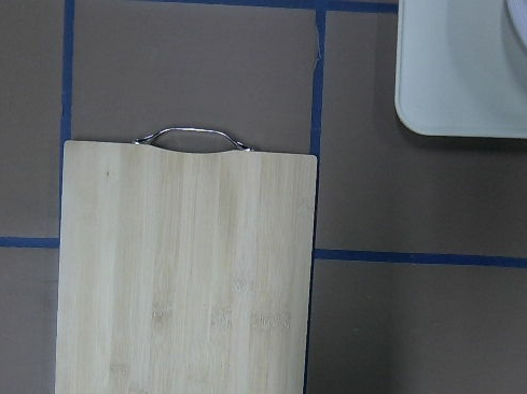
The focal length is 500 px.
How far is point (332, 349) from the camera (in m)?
0.501
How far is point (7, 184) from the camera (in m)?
0.489
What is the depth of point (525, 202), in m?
0.490
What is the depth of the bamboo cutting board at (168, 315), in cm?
49.0
